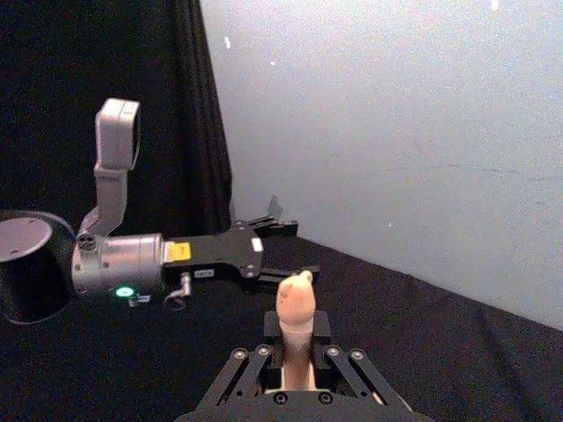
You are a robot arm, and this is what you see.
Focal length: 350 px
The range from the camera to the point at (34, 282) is 28 centimeters.
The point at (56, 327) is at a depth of 50 centimeters.
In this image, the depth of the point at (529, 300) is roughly 41 centimeters.
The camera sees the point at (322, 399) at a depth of 10 centimeters.
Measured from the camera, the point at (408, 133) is 50 centimeters away.
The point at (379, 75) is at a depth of 52 centimeters.
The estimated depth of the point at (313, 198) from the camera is 71 centimeters.
